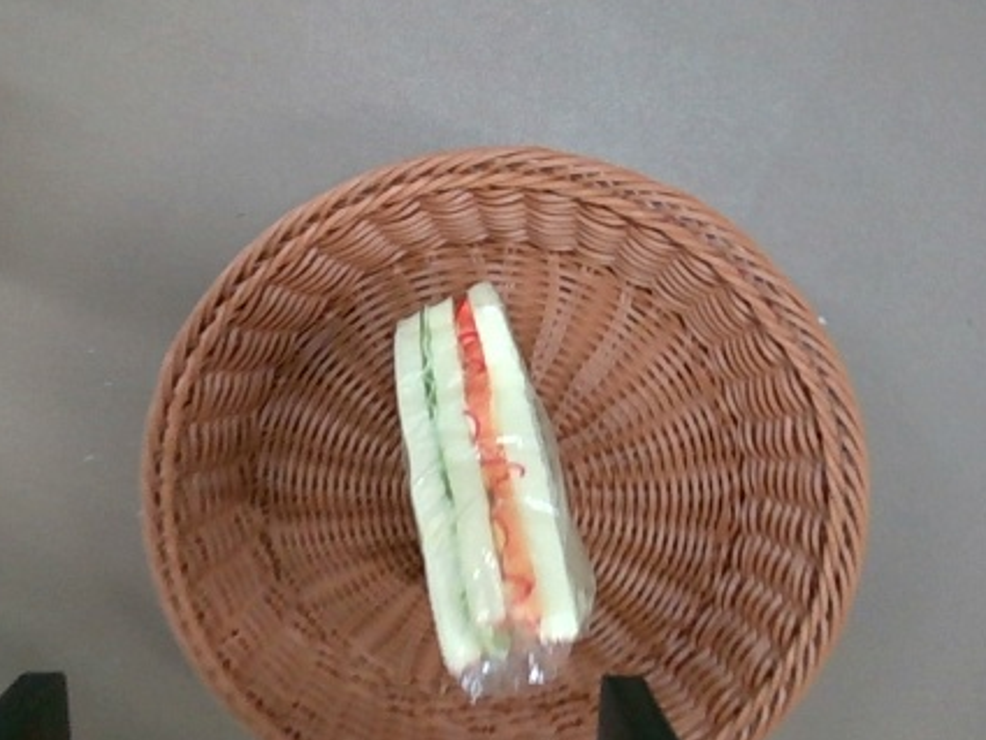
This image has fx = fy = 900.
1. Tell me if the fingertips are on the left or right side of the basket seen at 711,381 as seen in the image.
Left.
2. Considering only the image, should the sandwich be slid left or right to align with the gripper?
Left.
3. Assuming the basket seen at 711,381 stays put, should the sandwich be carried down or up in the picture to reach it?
Up.
